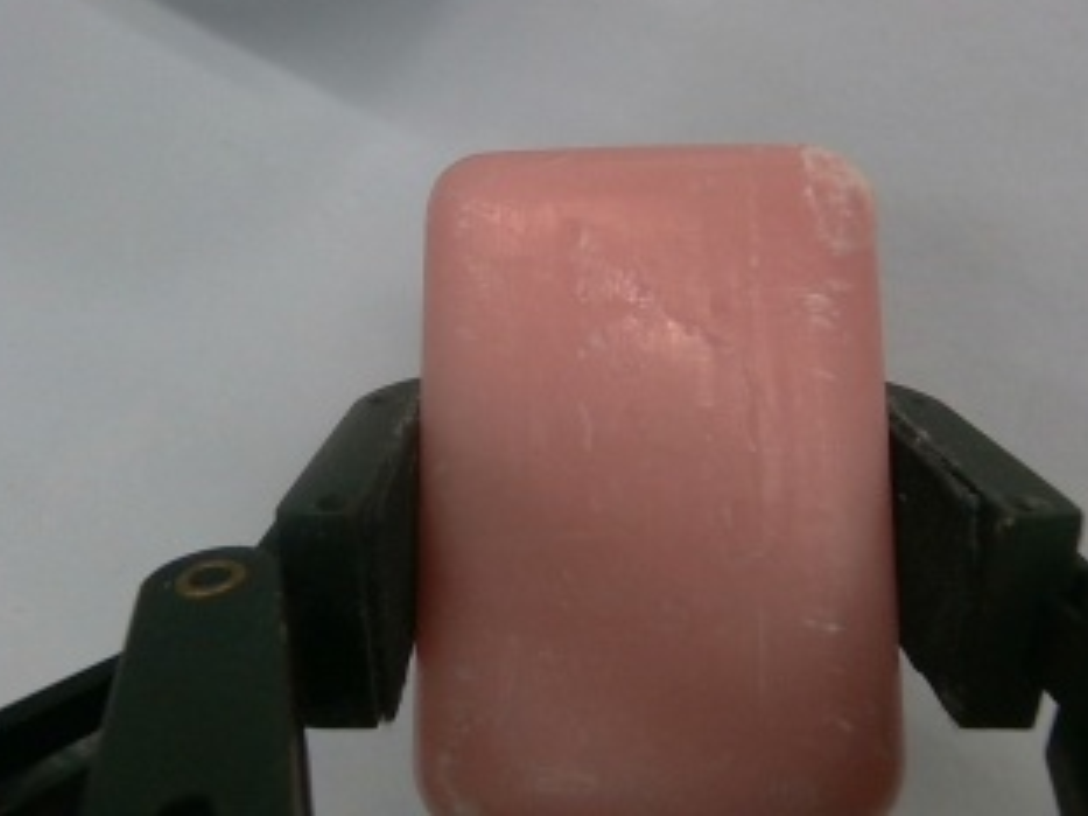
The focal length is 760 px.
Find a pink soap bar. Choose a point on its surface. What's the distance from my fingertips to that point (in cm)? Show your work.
Where the fingertips would meet: pixel (639, 439), depth ≈ 11.2 cm
Pink soap bar: pixel (655, 635), depth ≈ 7.3 cm
Ahead = object depth − fingertip depth = 7.3 − 11.2 = -3.9 cm
Right of the fingertips ≈ -0.2 cm
Down from the fingertips ≈ 1.6 cm
Total distance = √(ahead² + right² + down²) = √((-3.9)² + (-0.2)² + 1.6²) = 4.2 cm
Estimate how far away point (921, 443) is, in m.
0.08
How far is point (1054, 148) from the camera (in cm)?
13.4
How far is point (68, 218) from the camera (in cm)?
16.1
